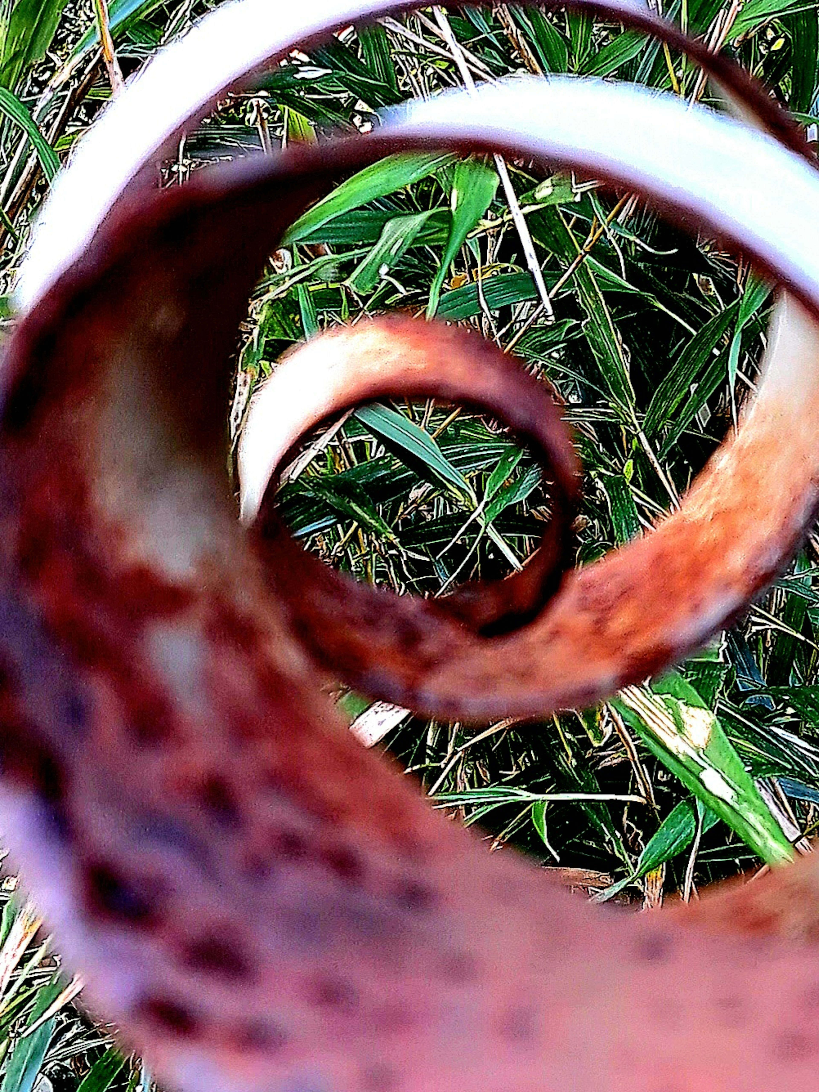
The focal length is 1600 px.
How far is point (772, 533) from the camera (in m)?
0.385
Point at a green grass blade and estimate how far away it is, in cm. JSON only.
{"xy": [703, 760], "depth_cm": 51.4}
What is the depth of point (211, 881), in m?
0.273
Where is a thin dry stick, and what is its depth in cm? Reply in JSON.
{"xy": [502, 174], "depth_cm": 61.1}
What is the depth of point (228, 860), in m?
0.275
